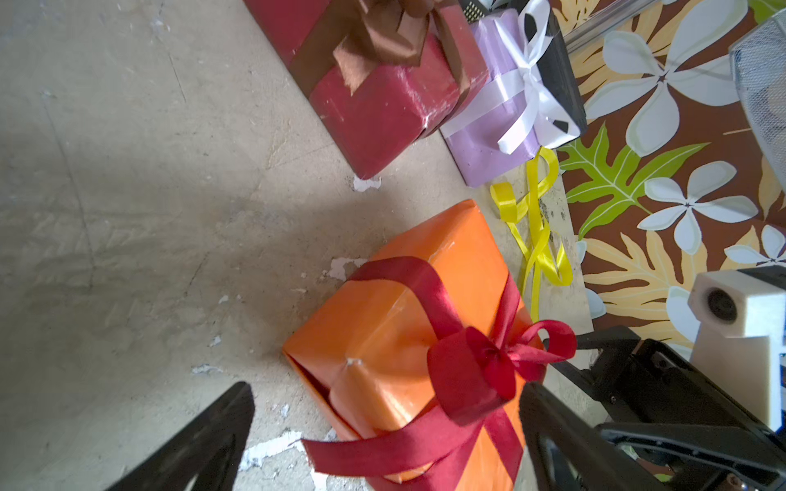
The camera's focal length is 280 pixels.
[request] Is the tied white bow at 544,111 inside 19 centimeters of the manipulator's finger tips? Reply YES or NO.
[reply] NO
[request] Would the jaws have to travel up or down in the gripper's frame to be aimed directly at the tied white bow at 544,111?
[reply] Up
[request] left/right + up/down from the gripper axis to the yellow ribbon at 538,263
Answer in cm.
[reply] Right by 23.0 centimeters, then down by 13.1 centimeters
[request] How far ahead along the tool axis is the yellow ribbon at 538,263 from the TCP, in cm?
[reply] Roughly 30.6 centimeters
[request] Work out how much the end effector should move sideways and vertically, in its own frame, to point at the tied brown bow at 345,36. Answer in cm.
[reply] Left by 2.6 centimeters, then up by 11.6 centimeters
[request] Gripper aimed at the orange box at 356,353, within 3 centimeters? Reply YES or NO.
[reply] YES
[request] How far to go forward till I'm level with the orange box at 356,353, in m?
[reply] Roughly 0.015 meters
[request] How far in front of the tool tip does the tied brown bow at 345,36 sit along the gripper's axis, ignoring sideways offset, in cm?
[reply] Roughly 12.8 centimeters
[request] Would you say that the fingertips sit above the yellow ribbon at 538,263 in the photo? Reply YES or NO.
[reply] NO
